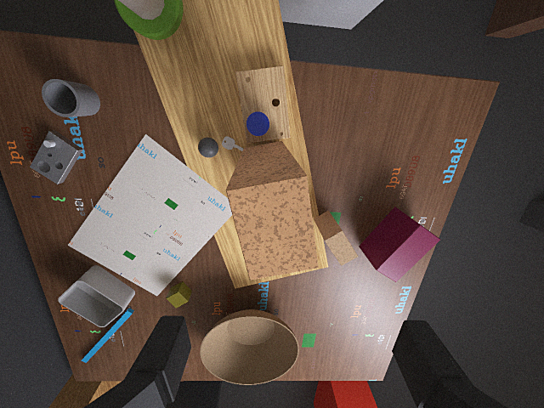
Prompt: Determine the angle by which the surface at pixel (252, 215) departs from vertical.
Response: 90°

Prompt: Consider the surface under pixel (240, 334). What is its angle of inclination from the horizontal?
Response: 0°

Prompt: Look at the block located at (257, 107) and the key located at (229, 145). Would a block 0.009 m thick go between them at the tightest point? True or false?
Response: True

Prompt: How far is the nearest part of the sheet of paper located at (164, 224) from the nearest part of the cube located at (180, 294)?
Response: 0.010 m

